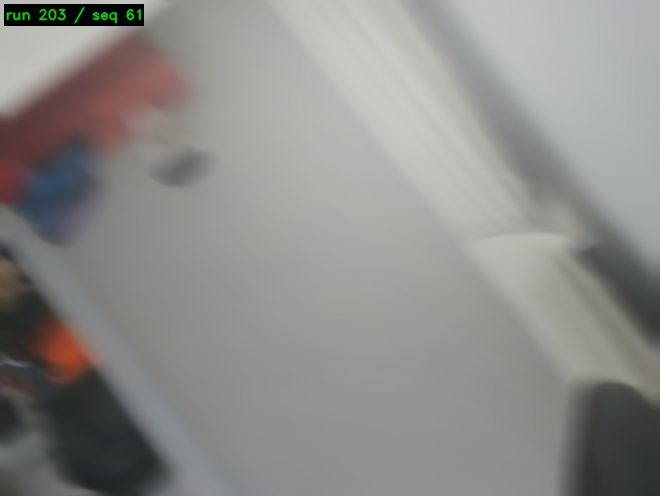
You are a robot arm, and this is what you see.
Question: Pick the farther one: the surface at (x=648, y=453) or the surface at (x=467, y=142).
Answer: surface at (x=467, y=142)

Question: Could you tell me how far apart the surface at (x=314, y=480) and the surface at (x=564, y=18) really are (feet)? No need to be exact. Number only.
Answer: 3

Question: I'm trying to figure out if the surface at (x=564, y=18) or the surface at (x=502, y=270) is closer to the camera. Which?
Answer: surface at (x=564, y=18)

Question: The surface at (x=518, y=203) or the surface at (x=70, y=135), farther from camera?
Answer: surface at (x=70, y=135)

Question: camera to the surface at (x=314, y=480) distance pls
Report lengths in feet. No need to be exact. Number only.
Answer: 5

